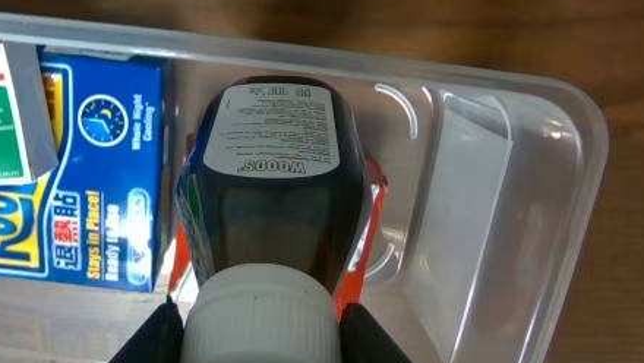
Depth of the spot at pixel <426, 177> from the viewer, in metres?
0.234 metres

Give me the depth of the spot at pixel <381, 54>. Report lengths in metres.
0.217 metres

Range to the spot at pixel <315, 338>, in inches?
3.2 inches

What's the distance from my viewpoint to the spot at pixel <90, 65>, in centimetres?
17.6 centimetres

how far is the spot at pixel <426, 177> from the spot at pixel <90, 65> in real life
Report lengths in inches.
6.2 inches

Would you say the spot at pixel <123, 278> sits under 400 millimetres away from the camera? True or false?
true

